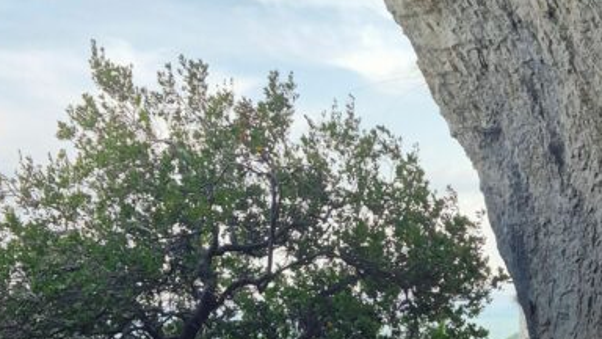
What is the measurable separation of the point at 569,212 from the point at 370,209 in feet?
13.1

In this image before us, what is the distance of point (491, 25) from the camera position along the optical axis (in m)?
13.6

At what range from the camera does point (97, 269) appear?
45.6ft

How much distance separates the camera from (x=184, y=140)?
16.6 metres

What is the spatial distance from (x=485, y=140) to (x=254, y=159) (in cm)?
390

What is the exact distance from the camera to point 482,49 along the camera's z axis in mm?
14008

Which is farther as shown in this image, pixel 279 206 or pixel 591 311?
pixel 279 206

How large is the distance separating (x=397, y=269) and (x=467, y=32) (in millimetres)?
4114

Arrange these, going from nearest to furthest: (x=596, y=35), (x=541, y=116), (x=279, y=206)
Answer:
1. (x=596, y=35)
2. (x=541, y=116)
3. (x=279, y=206)

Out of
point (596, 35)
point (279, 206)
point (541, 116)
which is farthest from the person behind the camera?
point (279, 206)

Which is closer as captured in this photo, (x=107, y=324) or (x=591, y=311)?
(x=591, y=311)

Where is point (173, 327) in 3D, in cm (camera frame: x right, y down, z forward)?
(-217, 268, 1556)

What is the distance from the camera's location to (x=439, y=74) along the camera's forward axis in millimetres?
15359

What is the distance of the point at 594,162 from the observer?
1209cm

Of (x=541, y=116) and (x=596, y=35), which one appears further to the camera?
(x=541, y=116)

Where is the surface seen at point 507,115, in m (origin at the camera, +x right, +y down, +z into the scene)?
(3.15, -0.82, 14.12)

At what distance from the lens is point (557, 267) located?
13.1 meters

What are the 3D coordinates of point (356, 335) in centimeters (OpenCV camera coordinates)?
(91, 269, 1486)

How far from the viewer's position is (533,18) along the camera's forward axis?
40.2 feet

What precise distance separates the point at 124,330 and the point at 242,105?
4.47 m

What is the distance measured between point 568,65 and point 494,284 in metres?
5.41

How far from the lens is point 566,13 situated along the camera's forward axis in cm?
1140

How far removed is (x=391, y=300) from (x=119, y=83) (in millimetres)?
6439
